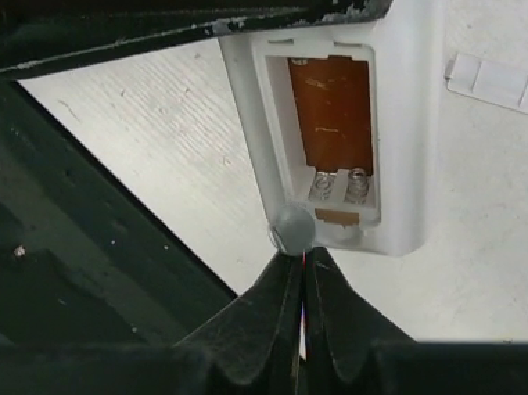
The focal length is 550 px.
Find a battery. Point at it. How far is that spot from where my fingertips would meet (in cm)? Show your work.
Where the fingertips would meet: pixel (301, 252), depth ≈ 14.9 cm
Battery: pixel (290, 225), depth ≈ 14.0 cm
Forward = object depth − fingertip depth = 14.0 − 14.9 = -0.9 cm
Right of the fingertips ≈ -0.3 cm
Down from the fingertips ≈ -0.8 cm
Total distance = √(forward² + right² + down²) = √((-0.9)² + (-0.3)² + (-0.8)²) = 1.2 cm
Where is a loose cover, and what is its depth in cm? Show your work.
Location: (492, 83)
Edge pixels: (486, 101), (498, 63)
Size in pixels = √((498 − 486)² + (101 − 63)²) = 40 px
True size ≈ 2.3 cm
Depth = focal length × true size / size in pixels = 550 × 2.3 / 40 = 31.6 cm
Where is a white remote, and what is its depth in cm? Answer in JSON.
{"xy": [405, 20], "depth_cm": 9.7}
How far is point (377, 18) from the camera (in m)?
0.09
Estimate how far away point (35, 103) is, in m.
0.34
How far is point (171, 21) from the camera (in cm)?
9.7
